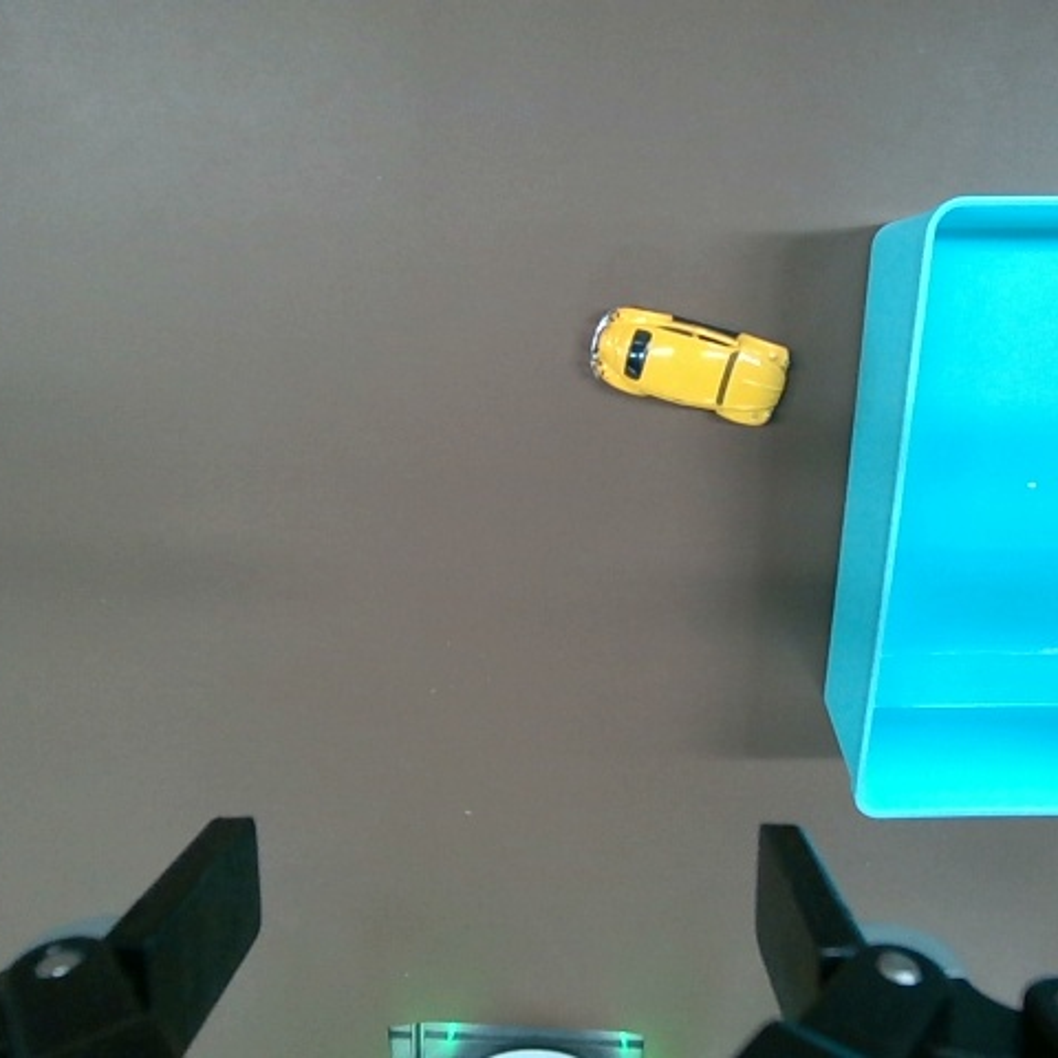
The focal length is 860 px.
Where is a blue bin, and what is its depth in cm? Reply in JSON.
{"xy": [1054, 622], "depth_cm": 53.7}
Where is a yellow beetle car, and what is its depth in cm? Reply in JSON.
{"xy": [646, 353], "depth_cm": 45.3}
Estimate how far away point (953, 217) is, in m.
0.413
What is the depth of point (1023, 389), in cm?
49.0
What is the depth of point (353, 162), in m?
0.452
